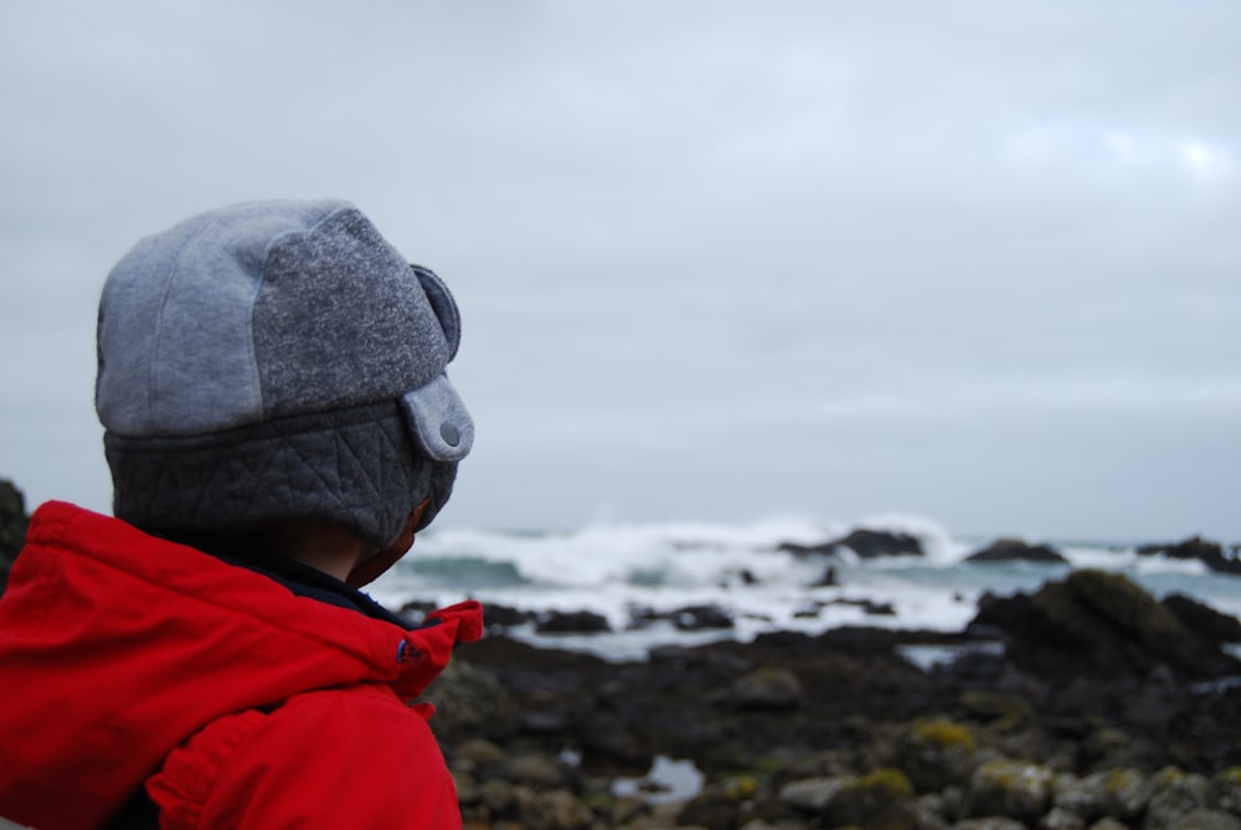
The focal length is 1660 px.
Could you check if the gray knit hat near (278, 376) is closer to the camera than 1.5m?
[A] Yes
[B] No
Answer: A
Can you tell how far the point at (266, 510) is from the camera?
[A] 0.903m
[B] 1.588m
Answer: A
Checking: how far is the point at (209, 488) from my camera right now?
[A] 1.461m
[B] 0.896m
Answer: B
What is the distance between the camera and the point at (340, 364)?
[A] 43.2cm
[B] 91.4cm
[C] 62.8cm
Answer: B
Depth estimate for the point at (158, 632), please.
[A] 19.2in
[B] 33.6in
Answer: B
